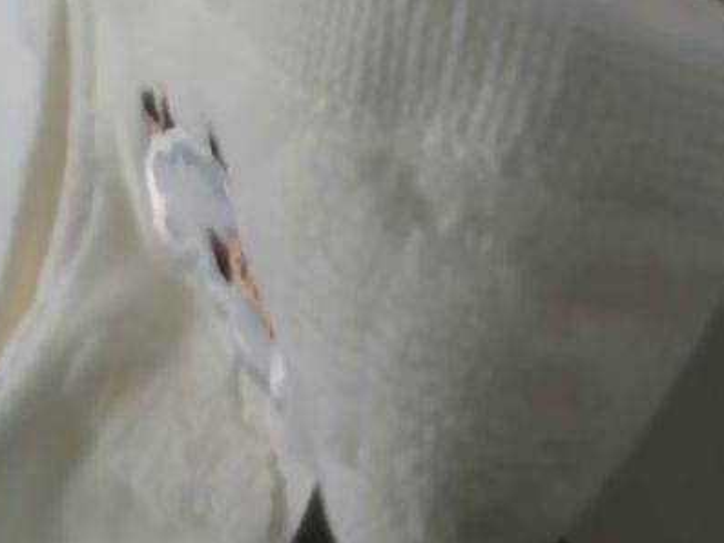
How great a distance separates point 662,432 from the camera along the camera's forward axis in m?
0.147

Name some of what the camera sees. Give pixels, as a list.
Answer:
- cream towel (407, 281)

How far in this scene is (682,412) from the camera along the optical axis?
144mm

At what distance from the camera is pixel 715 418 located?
0.463ft

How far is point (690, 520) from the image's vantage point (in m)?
0.147
